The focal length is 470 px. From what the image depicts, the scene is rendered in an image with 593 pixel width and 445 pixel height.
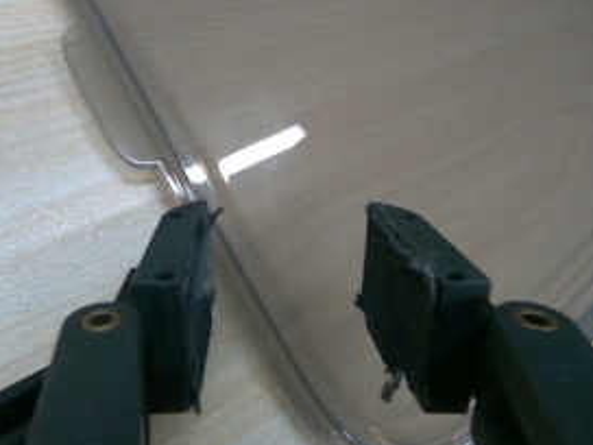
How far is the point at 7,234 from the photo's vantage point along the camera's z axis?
0.313 feet

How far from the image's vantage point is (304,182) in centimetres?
13.9

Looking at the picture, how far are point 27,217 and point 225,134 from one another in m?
0.06

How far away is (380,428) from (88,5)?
0.449ft

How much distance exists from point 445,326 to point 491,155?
13.2 cm

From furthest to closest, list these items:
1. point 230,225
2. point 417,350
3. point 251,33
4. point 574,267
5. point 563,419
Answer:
point 574,267, point 251,33, point 230,225, point 417,350, point 563,419

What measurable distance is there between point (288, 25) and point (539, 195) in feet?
0.37

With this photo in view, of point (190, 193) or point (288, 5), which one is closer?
point (190, 193)

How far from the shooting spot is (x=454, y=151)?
0.575 ft

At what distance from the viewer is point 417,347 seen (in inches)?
2.95

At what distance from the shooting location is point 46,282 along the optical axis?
96mm

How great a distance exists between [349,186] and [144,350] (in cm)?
9.4

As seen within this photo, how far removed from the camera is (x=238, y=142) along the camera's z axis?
133 mm

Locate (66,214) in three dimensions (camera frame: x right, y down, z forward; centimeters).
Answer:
(-5.2, -0.2, 10.3)

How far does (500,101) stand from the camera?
20.1 cm

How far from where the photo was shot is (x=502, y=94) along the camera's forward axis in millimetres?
204

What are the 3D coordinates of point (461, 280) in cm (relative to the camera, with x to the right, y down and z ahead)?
(2.3, 0.8, 7.0)

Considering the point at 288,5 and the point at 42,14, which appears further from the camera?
the point at 288,5

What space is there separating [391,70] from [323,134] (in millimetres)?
47

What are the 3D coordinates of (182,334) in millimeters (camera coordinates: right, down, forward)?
(-17, 17, 70)

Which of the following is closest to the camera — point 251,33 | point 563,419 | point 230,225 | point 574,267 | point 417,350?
point 563,419

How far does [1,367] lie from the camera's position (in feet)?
0.28

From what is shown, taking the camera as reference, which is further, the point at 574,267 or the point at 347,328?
the point at 574,267
